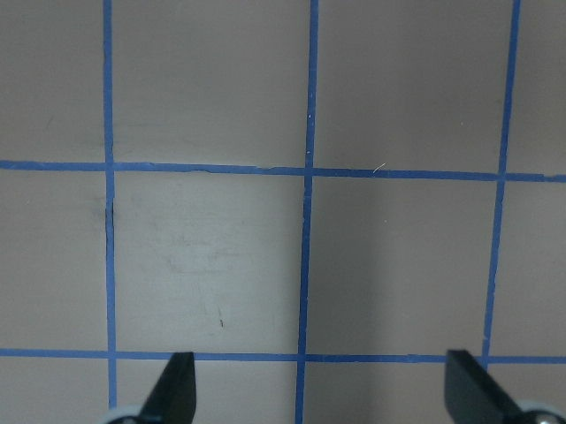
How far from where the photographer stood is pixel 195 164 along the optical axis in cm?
49.6

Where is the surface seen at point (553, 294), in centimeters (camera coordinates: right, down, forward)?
(34.5, 10.8, 52.7)

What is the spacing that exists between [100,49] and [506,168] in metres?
0.510

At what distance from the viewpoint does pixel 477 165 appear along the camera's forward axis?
506 mm

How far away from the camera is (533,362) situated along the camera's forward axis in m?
0.536

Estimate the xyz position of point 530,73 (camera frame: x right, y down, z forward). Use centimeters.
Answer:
(29.6, -16.8, 49.6)

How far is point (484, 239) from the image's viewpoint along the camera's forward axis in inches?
20.33

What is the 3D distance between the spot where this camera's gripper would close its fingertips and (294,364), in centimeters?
39.1

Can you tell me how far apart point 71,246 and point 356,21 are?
439 millimetres

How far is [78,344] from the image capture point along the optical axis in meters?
0.514

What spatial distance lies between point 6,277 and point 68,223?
104 millimetres

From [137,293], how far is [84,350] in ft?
0.330

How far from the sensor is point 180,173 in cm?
49.6

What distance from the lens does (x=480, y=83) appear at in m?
0.495

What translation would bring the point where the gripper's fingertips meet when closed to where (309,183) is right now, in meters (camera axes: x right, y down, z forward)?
(0.015, -0.093, 0.342)

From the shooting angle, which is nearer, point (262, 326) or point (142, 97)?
point (142, 97)

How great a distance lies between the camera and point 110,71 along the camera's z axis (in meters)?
0.480

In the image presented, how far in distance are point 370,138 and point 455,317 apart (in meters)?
0.255

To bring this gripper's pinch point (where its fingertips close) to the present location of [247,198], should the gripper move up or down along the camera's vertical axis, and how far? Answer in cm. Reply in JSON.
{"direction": "up", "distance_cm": 7.5}

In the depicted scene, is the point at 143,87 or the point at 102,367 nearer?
the point at 143,87

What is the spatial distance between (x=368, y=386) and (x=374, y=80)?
0.387m

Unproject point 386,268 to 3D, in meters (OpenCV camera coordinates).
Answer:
(0.126, 0.072, 0.516)

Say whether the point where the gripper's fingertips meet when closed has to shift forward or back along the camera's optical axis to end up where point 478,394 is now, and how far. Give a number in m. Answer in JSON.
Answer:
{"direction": "back", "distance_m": 0.041}

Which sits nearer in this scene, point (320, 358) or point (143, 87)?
point (143, 87)

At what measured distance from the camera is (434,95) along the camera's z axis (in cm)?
49.5
